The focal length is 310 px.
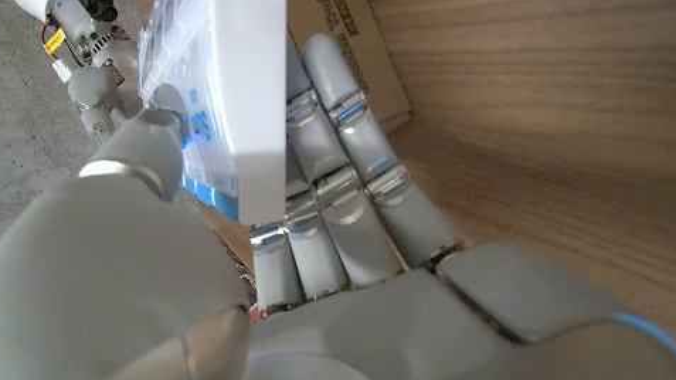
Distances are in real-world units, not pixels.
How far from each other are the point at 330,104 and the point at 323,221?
36 mm

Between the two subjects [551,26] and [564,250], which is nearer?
[551,26]

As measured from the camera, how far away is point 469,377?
0.187 feet

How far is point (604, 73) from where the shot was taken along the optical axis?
16.2 cm

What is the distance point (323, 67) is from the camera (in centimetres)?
11.1

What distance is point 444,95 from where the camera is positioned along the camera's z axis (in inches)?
8.58

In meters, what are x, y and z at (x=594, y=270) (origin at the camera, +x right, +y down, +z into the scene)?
(0.133, 0.040, 0.190)

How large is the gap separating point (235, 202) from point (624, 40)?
168mm

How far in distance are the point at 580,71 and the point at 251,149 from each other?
0.16 m

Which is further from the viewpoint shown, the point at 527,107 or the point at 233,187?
the point at 527,107

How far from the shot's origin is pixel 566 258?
198mm

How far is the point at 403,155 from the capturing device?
0.848 ft

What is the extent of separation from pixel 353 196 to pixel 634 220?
0.15 meters

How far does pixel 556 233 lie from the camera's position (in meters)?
0.20

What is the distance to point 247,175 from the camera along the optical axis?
9.1 cm

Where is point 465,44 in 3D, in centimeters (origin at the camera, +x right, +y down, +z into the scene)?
(6.9, -7.4, 19.9)

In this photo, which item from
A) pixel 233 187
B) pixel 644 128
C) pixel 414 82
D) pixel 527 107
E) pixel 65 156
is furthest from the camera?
pixel 65 156

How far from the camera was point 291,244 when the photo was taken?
110mm

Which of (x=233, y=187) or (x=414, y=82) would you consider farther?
(x=414, y=82)

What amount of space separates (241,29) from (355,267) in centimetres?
6.9

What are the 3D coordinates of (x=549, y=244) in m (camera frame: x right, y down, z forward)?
(0.118, 0.030, 0.202)

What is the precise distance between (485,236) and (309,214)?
165mm

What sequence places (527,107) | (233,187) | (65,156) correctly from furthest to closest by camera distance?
(65,156)
(527,107)
(233,187)
